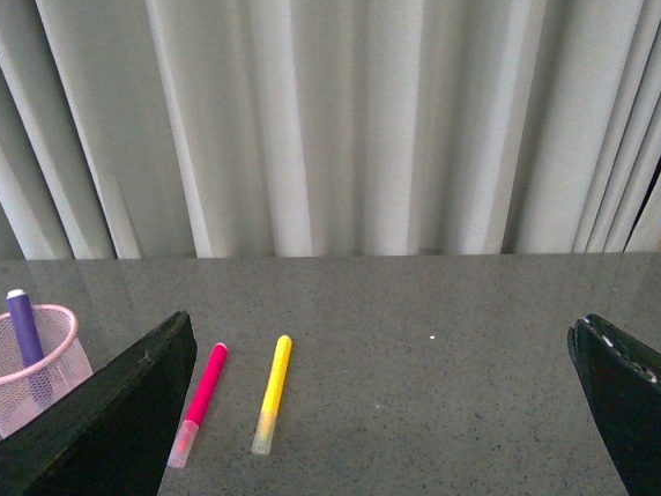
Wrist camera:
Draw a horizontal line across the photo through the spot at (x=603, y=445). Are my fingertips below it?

no

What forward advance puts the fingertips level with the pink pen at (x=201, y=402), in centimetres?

roughly 20.6 centimetres

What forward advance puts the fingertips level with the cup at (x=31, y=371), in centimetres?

roughly 16.5 centimetres

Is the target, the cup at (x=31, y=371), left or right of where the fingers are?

left

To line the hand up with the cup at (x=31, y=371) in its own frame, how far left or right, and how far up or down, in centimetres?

23.9 centimetres left; 19.8 centimetres down

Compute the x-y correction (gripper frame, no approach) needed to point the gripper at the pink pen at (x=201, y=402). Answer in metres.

0.134 metres left; 0.283 metres down

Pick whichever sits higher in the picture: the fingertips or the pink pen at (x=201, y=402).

the fingertips

